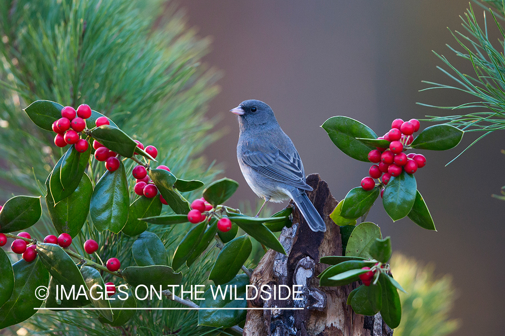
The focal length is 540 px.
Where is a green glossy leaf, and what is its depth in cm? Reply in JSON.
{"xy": [110, 201], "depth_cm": 48.8}
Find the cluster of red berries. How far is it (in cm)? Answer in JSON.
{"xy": [394, 154], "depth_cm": 49.9}
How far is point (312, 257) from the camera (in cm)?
54.7
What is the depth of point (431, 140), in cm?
48.3
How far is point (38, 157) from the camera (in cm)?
72.7
